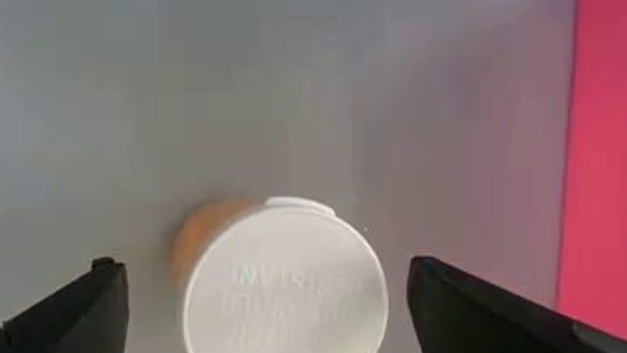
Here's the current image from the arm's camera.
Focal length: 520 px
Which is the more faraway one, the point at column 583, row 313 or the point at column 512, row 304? the point at column 583, row 313
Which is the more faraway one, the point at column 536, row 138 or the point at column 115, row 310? the point at column 536, row 138
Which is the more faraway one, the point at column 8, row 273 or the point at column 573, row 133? the point at column 573, row 133
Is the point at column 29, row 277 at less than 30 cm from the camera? yep
